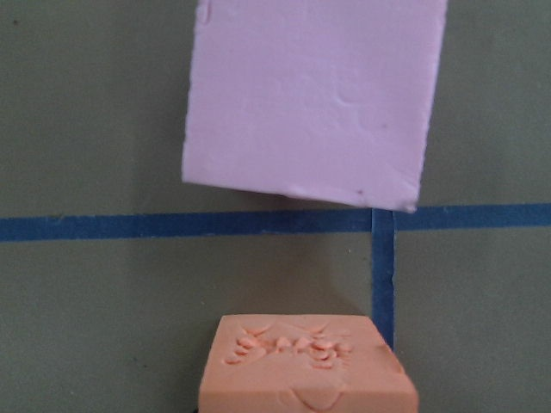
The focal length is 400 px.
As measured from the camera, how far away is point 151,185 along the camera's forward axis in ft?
0.526

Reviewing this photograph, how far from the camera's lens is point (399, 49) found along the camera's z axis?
0.101 meters

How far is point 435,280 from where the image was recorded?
169mm

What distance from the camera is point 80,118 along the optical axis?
15.7 centimetres

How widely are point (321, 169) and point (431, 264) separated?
91 mm

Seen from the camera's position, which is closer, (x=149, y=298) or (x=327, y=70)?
(x=327, y=70)

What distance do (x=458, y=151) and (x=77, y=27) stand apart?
0.520 ft

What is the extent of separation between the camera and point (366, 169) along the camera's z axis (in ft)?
0.340

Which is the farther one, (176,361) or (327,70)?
(176,361)

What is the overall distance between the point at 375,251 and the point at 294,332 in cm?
4.9

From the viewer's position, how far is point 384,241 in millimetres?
166

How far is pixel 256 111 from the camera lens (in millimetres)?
101

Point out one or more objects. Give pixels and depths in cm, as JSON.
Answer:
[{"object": "pink block", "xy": [313, 99], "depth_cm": 10.1}, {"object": "orange block", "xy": [305, 366], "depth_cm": 12.3}]

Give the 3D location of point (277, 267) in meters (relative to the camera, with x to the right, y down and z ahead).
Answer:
(0.001, 0.024, 0.165)

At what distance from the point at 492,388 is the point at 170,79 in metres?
0.189

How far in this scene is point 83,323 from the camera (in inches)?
6.49

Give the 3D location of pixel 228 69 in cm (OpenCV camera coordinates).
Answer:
(-1.2, -3.5, 10.0)

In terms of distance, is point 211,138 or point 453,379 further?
point 453,379
